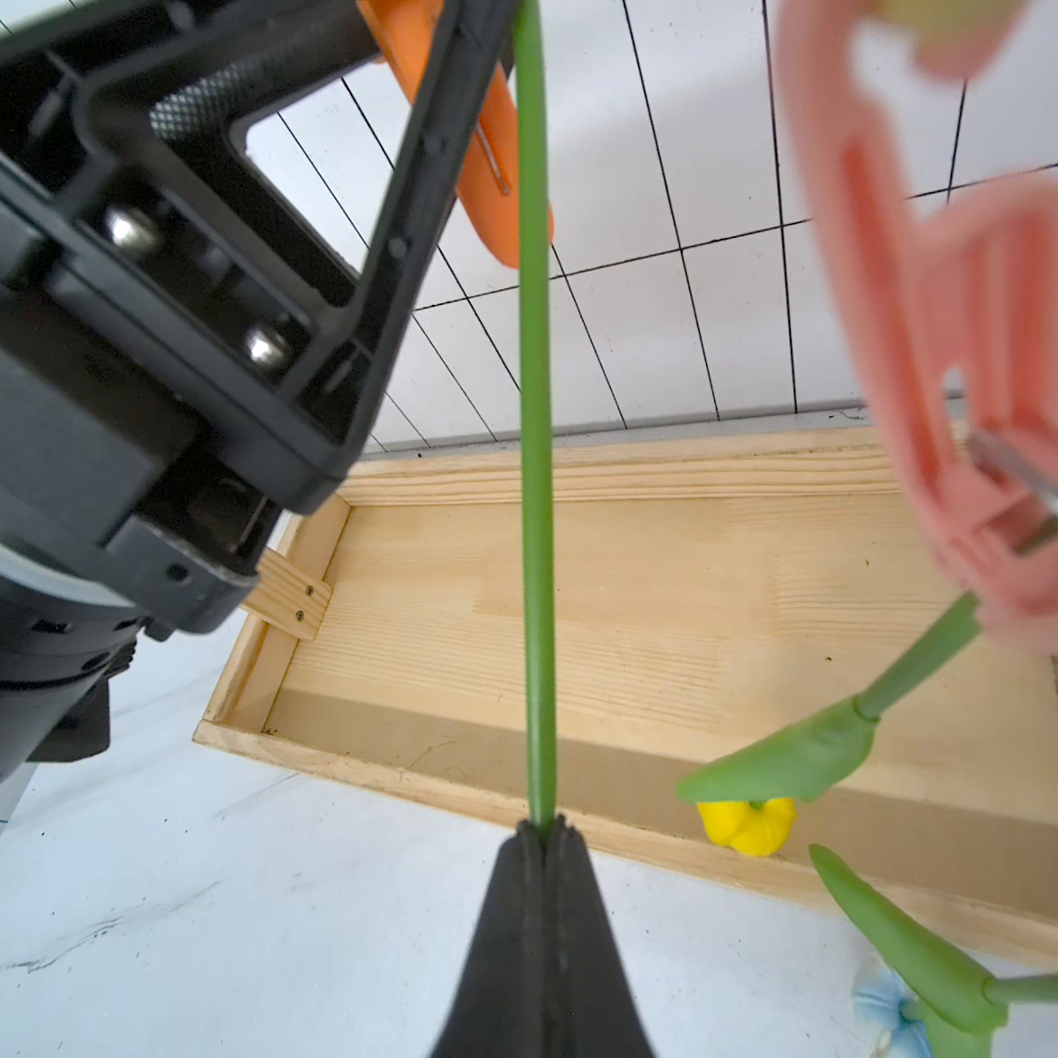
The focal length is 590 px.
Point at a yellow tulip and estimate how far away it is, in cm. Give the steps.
Position in the image: (750, 828)
Edge pixels: (706, 830), (792, 825)
Size in pixels = √((792 - 706)² + (830 - 825)²) = 86 px
True size ≈ 4.2 cm
Depth = focal length · true size / size in pixels = 590 · 4.2 / 86 = 28.8 cm
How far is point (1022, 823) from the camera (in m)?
0.271
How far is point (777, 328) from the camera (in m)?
0.387
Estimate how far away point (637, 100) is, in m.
0.294
